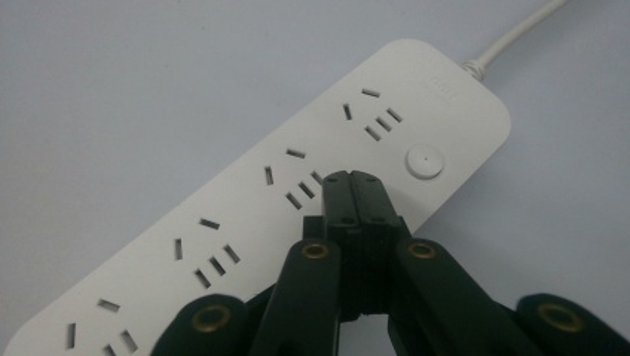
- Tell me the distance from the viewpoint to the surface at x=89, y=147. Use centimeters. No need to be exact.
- About 16 cm.
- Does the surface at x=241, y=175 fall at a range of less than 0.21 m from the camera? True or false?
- True.
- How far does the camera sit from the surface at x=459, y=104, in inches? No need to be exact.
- Estimated at 5 in.
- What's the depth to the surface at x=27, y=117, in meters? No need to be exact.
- Around 0.17 m.
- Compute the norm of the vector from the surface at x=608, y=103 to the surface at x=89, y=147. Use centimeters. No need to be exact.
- Roughly 27 cm in a straight line.
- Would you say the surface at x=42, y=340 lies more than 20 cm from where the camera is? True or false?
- False.
